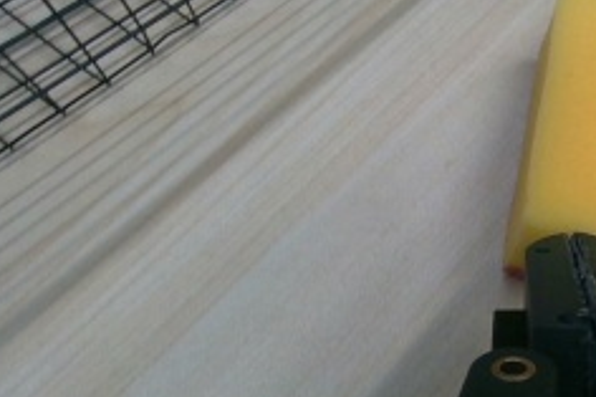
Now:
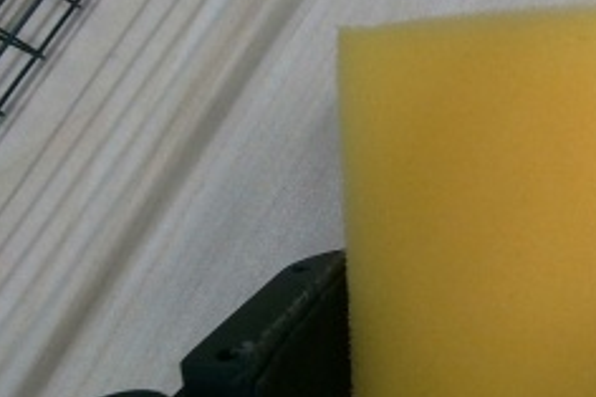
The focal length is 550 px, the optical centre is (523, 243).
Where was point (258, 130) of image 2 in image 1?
[409, 39]
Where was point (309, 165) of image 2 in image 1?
[443, 64]
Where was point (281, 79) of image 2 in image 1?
[430, 14]
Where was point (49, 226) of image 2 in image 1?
[241, 73]
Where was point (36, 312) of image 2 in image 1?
[217, 125]
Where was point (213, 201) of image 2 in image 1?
[369, 75]
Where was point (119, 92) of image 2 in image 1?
[313, 5]
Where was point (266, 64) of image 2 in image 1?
[420, 5]
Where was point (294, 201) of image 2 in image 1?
[429, 83]
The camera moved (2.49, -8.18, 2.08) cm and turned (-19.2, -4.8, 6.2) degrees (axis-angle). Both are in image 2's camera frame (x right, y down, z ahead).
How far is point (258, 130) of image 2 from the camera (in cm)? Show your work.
In image 1: (409, 39)
Lens distortion: small
Corrected for the turn = (409, 39) rotated by (19.2, 4.8, -6.2) degrees = (402, -189)
Parallax in y = -189 - 130 = -319 px
Pixels from centre = -189 - 243 = -432 px
Depth = (focal length * move down - pixels from centre * move ahead) / parallax = (550 * (-8.18) - (-432) * 2.08) / (-319) = (-4499 - (-898.56)) / (-319) = -3600.44 / (-319) = 11.3 cm
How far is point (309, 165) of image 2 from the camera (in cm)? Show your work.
In image 1: (443, 64)
Lens distortion: small
Corrected for the turn = (443, 64) rotated by (19.2, 4.8, -6.2) degrees = (446, -161)
Parallax in y = -161 - 165 = -326 px
Pixels from centre = -161 - 243 = -404 px
Depth = (focal length * move down - pixels from centre * move ahead) / parallax = (550 * (-8.18) - (-404) * 2.08) / (-326) = (-4499 - (-840.32)) / (-326) = -3658.68 / (-326) = 11.2 cm
